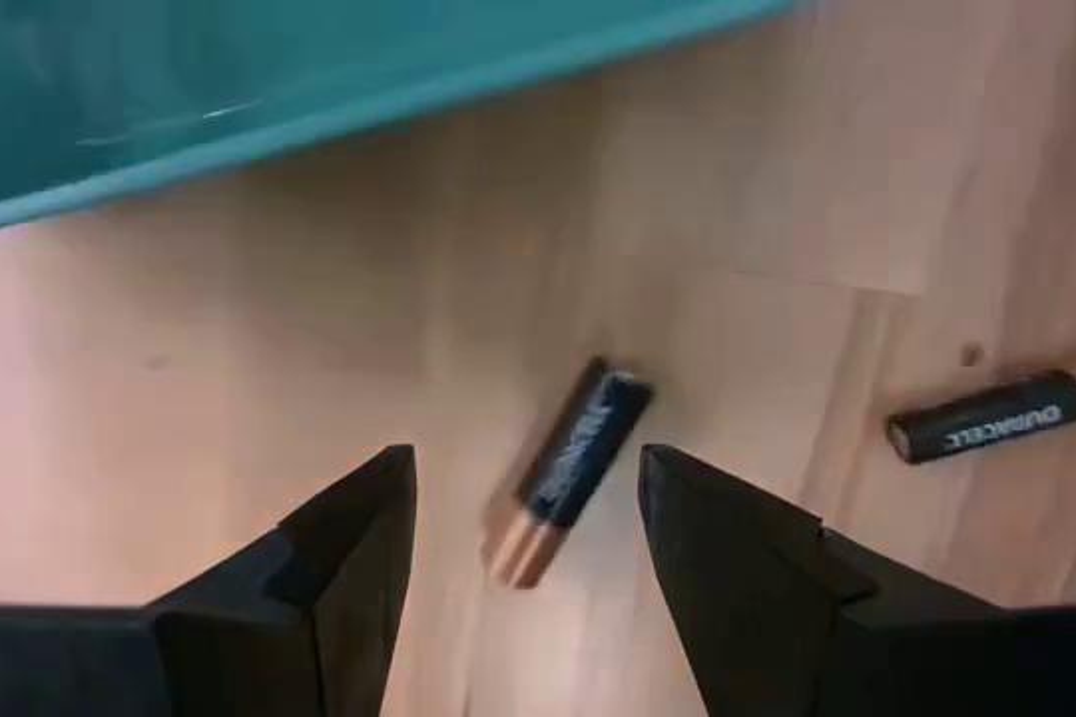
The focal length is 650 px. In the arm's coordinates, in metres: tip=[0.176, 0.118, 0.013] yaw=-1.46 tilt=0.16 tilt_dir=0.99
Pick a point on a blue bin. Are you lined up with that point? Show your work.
Blue bin: pixel (28, 108)
Going straight down, the gripper lands at: (543, 423)
Error right in the image ≈ -0.102 m
Error up in the image ≈ 0.064 m
Image right, in the arm's axes = (cos(yaw), sin(yaw)) = (cos(-1.46), sin(-1.46)) = (0.111, -0.994)
Image up, in the arm's axes = (-sin(yaw), cos(yaw)) = (0.994, 0.111)
Move = error right * image right + error up * image up = -0.102 * (0.111, -0.994) + 0.064 * (0.994, 0.111) = (0.052, 0.108) m
New position = tip + move = (0.176, 0.118) + (0.052, 0.108) = (0.228, 0.226) m
Distance to move = sqrt(0.052^2 + 0.108^2) = 0.120 m
Lined up (within 0.02 m)? 0.120 >= 0.02, so no
